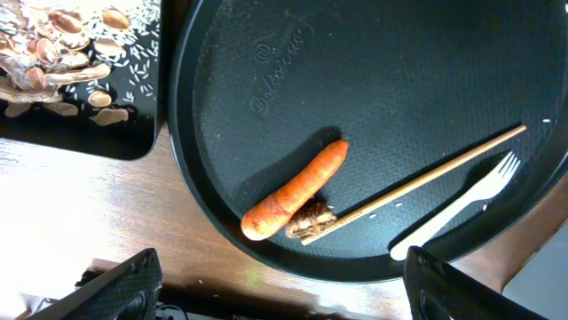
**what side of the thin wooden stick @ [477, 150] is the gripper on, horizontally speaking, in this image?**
left

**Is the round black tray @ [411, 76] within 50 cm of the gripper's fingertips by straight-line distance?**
Yes.

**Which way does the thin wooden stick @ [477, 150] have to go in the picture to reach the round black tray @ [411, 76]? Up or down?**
up

